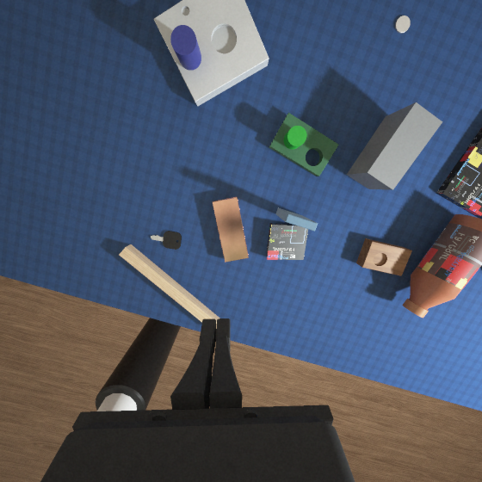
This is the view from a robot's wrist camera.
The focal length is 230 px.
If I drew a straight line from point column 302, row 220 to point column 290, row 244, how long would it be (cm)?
8.4

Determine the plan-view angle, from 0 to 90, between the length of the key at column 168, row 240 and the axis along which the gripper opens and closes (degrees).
9

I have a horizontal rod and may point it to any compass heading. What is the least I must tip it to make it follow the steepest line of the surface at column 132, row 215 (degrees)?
0

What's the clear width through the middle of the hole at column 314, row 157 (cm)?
2.4

